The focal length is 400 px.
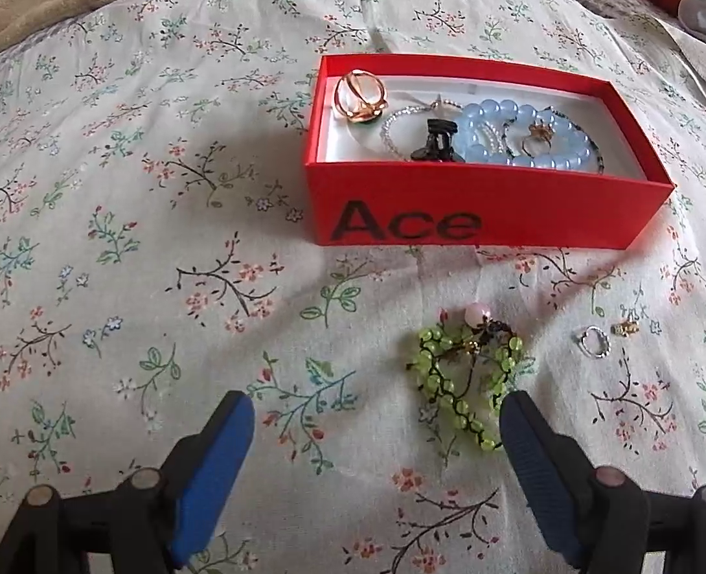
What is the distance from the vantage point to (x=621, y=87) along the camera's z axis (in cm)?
30.3

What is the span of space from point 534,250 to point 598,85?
0.393 feet

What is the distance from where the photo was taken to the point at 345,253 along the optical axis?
0.20 m

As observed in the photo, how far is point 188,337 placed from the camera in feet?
0.56

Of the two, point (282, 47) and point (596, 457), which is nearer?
point (596, 457)

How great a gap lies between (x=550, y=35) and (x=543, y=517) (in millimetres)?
471

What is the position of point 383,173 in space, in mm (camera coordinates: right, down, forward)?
(12, -45, 155)

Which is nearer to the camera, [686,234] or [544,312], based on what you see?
[544,312]

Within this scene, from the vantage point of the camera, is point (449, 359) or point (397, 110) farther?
point (397, 110)

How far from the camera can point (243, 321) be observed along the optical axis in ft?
0.57

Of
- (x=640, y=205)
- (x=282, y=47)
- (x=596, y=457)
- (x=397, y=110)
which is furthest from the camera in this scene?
(x=282, y=47)

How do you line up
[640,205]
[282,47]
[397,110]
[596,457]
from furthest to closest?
[282,47] → [397,110] → [640,205] → [596,457]

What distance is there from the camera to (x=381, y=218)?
0.591ft

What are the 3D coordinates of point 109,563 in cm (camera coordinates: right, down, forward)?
(-10.3, 11.2, 11.1)

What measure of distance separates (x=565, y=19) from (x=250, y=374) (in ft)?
1.64

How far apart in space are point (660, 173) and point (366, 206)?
152mm

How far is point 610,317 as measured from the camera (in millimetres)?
171

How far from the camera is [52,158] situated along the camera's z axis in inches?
9.14

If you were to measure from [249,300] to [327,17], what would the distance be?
0.31 m

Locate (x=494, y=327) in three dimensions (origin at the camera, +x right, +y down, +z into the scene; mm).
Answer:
(62, 18, 168)

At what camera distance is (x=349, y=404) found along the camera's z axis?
158mm

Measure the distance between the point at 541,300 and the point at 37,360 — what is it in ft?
0.84

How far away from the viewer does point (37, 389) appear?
0.15 metres
